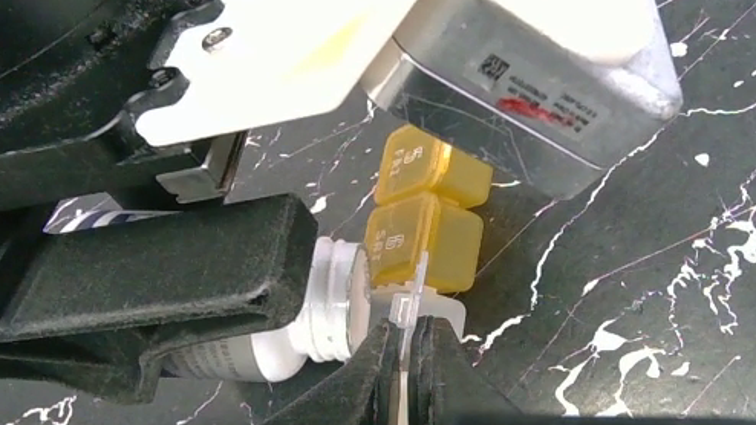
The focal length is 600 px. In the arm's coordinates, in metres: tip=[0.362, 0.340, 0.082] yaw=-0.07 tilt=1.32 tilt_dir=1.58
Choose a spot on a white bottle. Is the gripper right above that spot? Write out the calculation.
White bottle: pixel (329, 327)
Spot straight below the gripper: (409, 328)
Offset right in the image ≈ -0.026 m
Offset up in the image ≈ 0.006 m
Image right, in the arm's axes = (cos(yaw), sin(yaw)) = (cos(-0.07), sin(-0.07)) = (0.998, -0.070)
Image up, in the arm's axes = (-sin(yaw), cos(yaw)) = (0.070, 0.998)
Move = offset right * image right + offset up * image up = -0.026 * (0.998, -0.070) + 0.006 * (0.070, 0.998) = (-0.026, 0.008) m
New position = tip + move = (0.362, 0.340) + (-0.026, 0.008) = (0.336, 0.348) m
Length of the move = sqrt((-0.026)^2 + 0.008^2) = 0.027 m
Lined up (within 0.02 m)? 0.027 >= 0.02, so no
